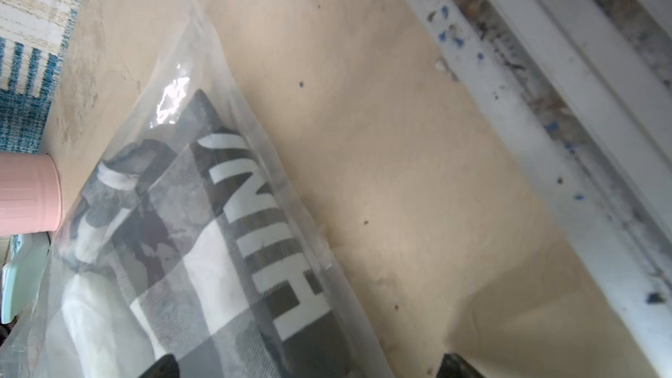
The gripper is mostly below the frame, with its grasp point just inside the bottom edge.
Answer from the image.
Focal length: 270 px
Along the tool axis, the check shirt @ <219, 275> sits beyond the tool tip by 2.8cm.
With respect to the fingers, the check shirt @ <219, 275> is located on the left.
